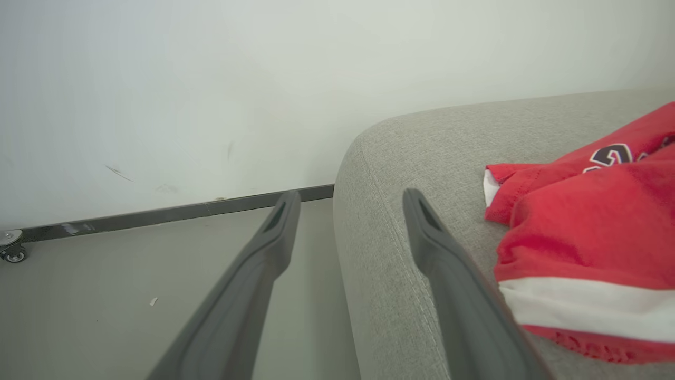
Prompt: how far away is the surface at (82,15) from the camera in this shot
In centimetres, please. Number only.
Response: 39.6

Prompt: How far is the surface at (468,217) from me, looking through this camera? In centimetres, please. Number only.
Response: 18.9

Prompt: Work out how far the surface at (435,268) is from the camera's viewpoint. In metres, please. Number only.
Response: 0.080

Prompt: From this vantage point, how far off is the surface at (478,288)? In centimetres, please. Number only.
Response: 6.7

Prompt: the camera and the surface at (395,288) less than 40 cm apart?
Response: Yes

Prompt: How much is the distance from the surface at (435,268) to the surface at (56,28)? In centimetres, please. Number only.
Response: 65.5

